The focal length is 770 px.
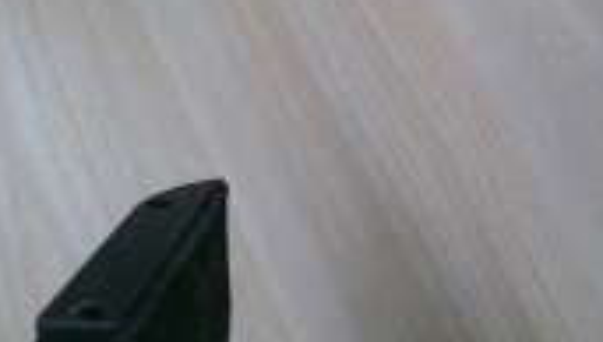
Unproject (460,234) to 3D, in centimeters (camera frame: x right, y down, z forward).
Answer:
(3.2, 1.3, 15.1)

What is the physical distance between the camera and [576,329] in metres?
0.14

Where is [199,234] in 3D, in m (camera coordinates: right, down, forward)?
(-0.011, 0.007, 0.090)

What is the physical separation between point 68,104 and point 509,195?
0.10 m

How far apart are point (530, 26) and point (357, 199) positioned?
0.172 ft

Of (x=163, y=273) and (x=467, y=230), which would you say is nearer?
(x=163, y=273)

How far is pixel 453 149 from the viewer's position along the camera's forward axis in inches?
6.13

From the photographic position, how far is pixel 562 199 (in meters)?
0.15

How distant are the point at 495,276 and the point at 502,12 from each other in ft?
0.19

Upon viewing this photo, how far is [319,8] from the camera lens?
169 mm

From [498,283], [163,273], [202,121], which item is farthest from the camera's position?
[202,121]

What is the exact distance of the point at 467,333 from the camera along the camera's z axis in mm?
145

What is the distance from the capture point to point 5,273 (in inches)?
6.51

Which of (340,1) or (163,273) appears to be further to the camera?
(340,1)

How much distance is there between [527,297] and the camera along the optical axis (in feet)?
0.48

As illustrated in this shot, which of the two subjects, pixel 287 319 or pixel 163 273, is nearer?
pixel 163 273

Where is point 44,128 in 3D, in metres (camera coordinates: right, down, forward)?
(-0.055, -0.009, 0.173)

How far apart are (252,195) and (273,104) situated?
0.02 meters

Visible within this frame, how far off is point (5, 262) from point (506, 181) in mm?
105

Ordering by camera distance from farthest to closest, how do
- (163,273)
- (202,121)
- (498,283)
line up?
(202,121) → (498,283) → (163,273)

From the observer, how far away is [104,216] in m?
0.17

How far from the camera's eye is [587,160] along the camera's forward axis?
0.492ft
